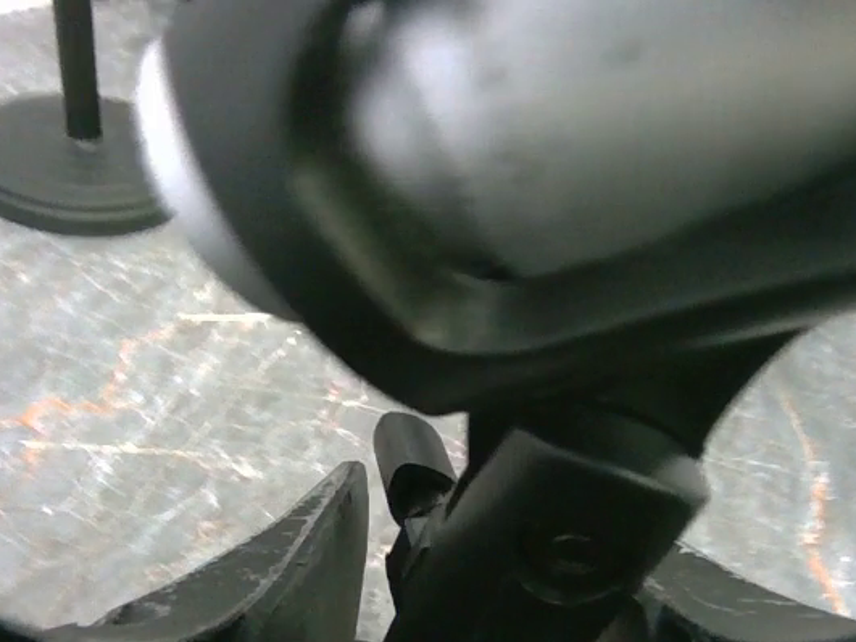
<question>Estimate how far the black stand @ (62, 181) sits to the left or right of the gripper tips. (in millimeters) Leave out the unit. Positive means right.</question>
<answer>-190</answer>
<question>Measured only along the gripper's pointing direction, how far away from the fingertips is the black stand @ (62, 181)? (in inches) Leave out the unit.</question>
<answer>8.1</answer>
